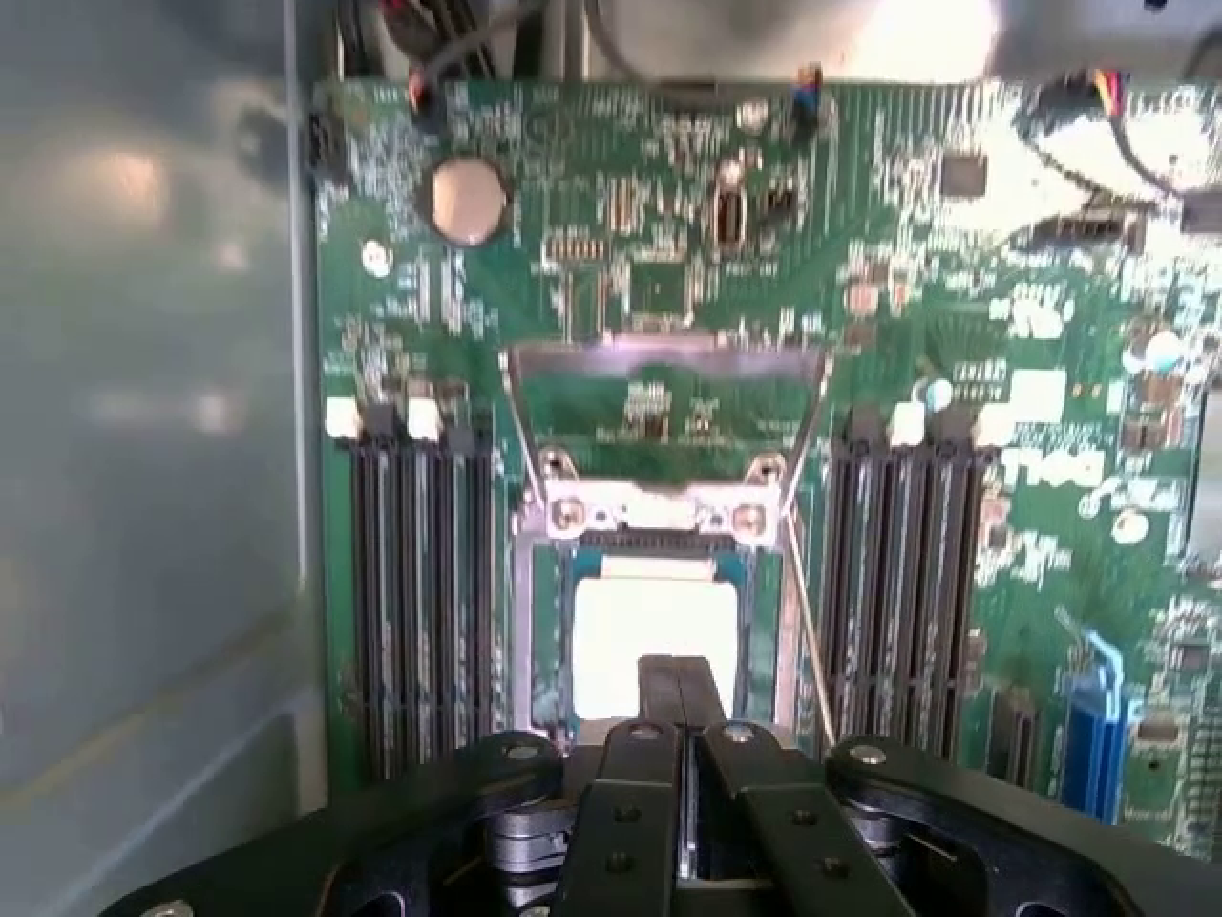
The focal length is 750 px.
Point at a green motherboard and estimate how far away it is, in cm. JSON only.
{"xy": [642, 339], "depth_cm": 19.1}
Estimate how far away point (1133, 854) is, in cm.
7.9
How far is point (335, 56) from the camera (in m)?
0.192
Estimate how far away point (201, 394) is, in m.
0.151
